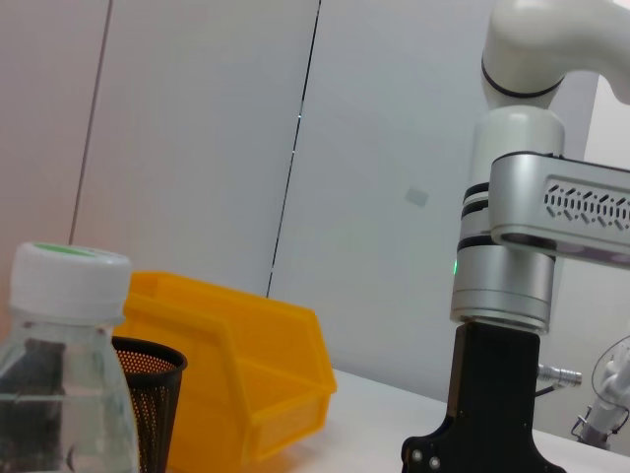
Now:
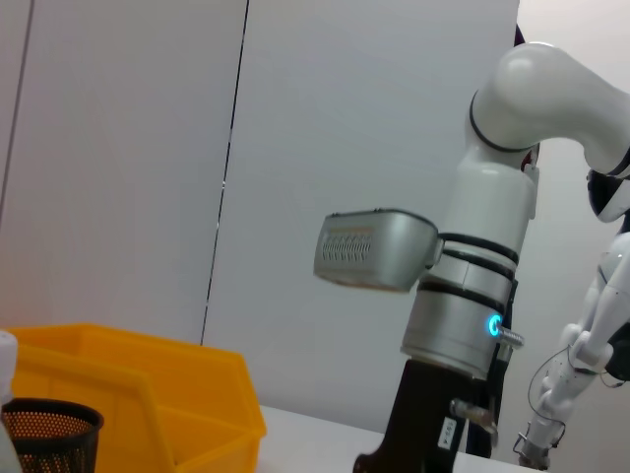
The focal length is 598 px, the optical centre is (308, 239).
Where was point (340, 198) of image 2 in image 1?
[414, 161]
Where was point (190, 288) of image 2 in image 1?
[258, 245]
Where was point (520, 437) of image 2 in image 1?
[579, 420]
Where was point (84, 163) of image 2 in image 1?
[164, 112]
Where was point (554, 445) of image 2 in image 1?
[614, 432]
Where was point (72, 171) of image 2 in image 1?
[153, 120]
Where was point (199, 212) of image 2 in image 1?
[270, 170]
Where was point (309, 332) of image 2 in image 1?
[375, 297]
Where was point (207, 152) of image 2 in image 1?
[280, 109]
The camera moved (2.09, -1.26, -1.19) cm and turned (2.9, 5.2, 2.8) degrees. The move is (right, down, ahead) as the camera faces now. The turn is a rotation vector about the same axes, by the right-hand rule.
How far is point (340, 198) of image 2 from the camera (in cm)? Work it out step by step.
Match in image 1: (414, 161)
Lens distortion: small
Corrected for the turn = (414, 161) rotated by (-2.9, -5.2, -2.8) degrees = (355, 189)
Disparity in x = 355 - 340 = 15 px
Pixels from centre = 355 - 308 = 47 px
Depth = (focal length × move right - pixels from centre × move ahead) / disparity = (598 × 2.09 - 47 × (-1.19)) / 15 = (1249.82 - (-55.93)) / 15 = 1305.75 / 15 = 87.0 cm
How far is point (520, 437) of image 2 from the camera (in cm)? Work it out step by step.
Match in image 1: (579, 420)
Lens distortion: small
Corrected for the turn = (579, 420) rotated by (-2.9, -5.2, -2.8) degrees = (529, 434)
Disparity in x = 529 - 520 = 9 px, too small to triangulate
Depth by eye ≈ 184.6 cm
